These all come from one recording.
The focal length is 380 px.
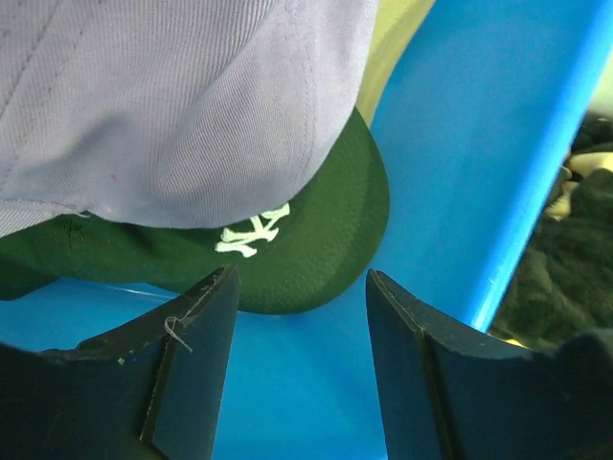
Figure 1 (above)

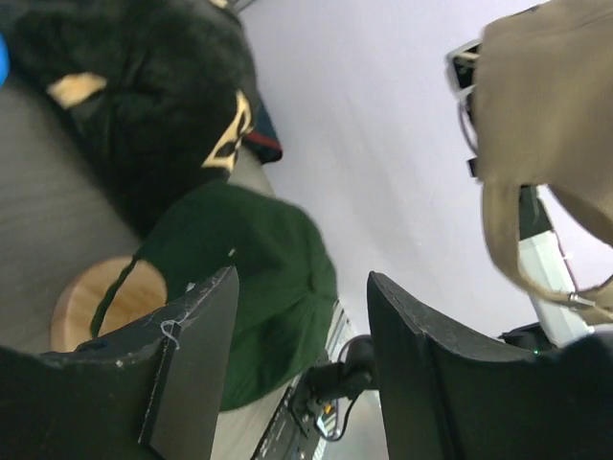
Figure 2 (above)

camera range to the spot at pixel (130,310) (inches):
14.8
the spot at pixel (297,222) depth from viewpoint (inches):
11.8
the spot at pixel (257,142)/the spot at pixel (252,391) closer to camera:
spot at pixel (252,391)
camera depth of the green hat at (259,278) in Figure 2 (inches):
10.1
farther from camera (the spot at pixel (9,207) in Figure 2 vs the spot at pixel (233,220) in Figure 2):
spot at pixel (9,207) in Figure 2
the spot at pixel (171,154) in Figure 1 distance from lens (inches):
4.3
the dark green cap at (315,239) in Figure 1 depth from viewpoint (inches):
8.4
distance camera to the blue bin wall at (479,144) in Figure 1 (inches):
7.9
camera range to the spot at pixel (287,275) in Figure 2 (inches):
10.4
